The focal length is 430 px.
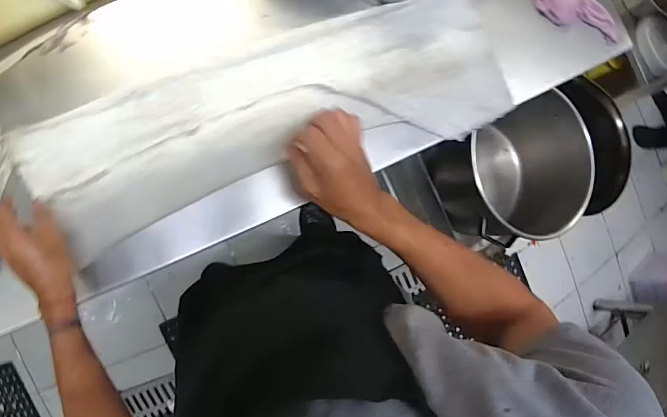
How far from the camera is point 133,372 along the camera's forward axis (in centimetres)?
118.6

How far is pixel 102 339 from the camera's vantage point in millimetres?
1179

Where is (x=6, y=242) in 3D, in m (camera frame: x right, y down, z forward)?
(-0.369, 0.048, 0.389)

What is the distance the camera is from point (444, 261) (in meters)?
0.469

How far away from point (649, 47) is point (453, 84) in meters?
1.109

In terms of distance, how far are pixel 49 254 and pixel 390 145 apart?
477 millimetres

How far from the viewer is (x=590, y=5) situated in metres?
0.699

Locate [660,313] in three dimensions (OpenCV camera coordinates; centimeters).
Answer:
(118.6, 40.7, 120.3)

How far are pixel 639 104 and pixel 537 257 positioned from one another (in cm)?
97.9

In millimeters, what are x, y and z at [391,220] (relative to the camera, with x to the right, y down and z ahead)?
(65, 14, 485)

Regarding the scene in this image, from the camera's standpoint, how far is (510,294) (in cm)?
44.1

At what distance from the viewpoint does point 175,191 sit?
0.526 m

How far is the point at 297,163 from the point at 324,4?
0.283 metres

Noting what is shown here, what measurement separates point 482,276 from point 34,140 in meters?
0.598

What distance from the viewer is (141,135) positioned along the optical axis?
52.7cm

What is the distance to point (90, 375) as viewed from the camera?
40.6 cm

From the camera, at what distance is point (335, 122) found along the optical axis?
47.0 cm
